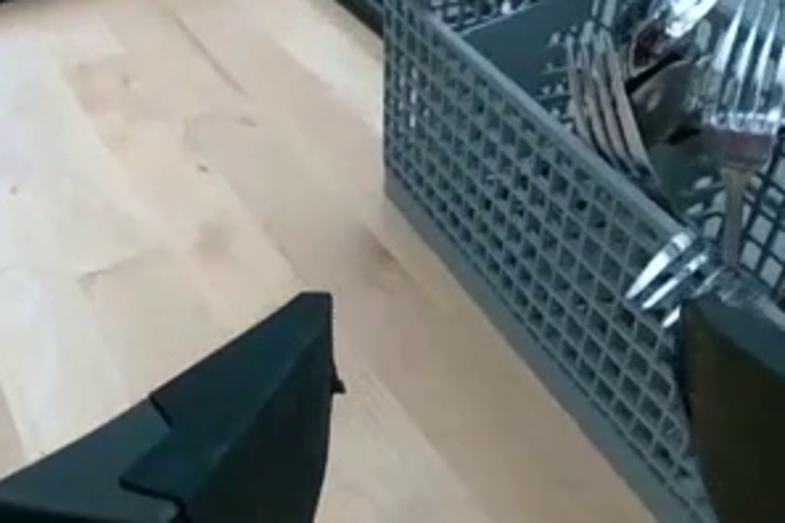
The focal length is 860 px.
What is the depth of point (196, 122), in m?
0.522
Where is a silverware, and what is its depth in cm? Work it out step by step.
Pixel: (751, 75)
Edges: (705, 120), (776, 138)
Span in pixels = √((776 − 705)² + (138 − 120)²) = 73 px
Real span ≈ 2.6 cm
Distance from the camera = focal length × real span / span in pixels = 860 × 2.6 / 73 = 30.6 cm
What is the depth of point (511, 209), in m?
0.361
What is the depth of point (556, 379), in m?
0.369
